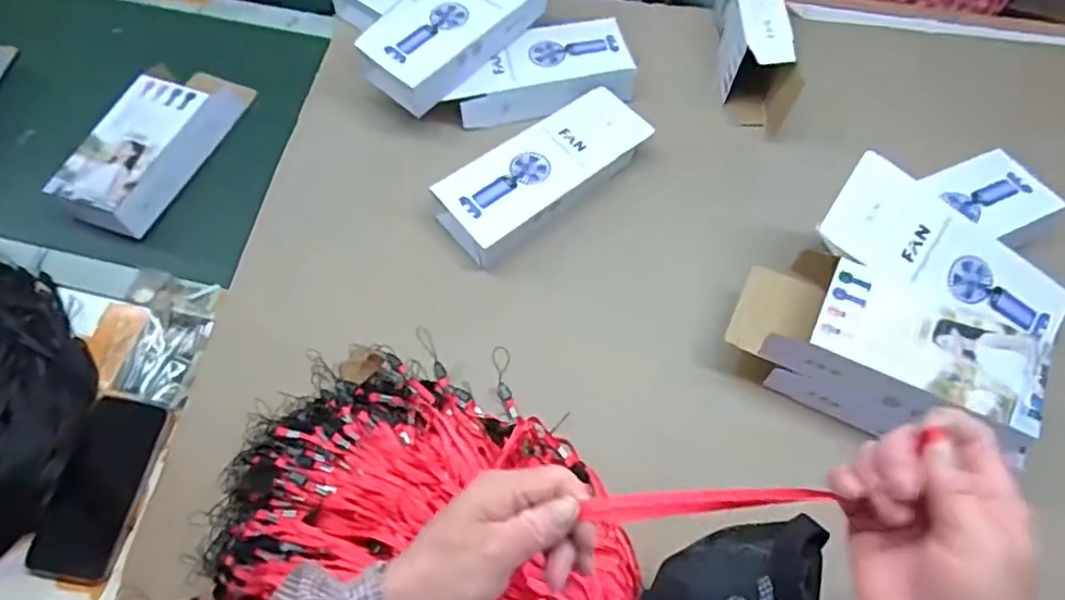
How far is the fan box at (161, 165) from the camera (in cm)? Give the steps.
Endpoints: (206, 73), (84, 222)
Actual size ≈ 23.2 cm
Apparent size = √((206 − 84)² + (222 − 73)²) = 193 px
Focal length ≈ 650 px
Depth = focal length × actual size ÷ apparent size = 650 × 23.2 ÷ 193 = 78.1 cm
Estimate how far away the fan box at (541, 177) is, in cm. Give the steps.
Endpoints: (450, 235), (626, 104)
Actual size ≈ 25.3 cm
Apparent size = √((626 − 450)² + (235 − 104)²) = 219 px
Depth = focal length × actual size ÷ apparent size = 650 × 25.3 ÷ 219 = 75.1 cm
